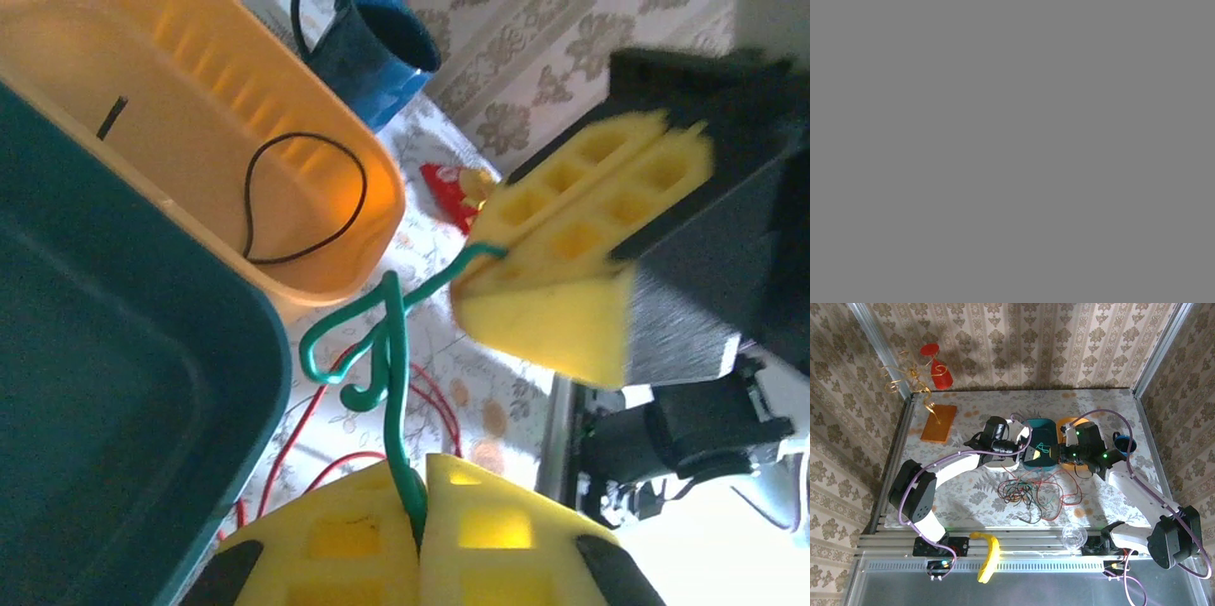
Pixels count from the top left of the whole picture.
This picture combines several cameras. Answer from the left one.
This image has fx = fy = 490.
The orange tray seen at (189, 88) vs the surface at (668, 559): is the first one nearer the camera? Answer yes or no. yes
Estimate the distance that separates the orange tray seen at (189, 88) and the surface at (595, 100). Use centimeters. 42.8 centimeters
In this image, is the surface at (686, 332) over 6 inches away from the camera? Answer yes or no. no
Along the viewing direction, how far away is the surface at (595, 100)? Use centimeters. 54.9 centimeters
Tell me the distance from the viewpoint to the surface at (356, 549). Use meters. 0.068 meters
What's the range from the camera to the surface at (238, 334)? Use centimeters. 22.5 centimeters
